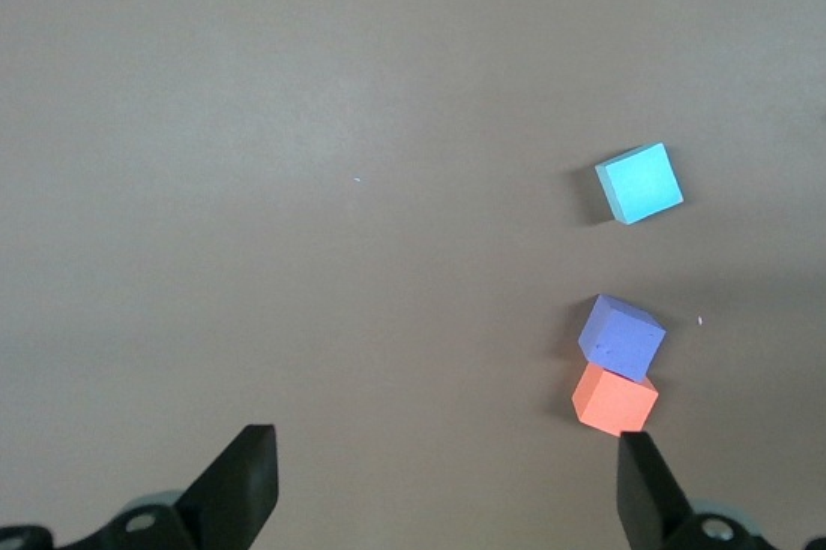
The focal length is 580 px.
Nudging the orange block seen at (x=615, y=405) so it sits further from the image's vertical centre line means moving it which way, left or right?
Right
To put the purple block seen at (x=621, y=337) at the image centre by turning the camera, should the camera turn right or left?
Right
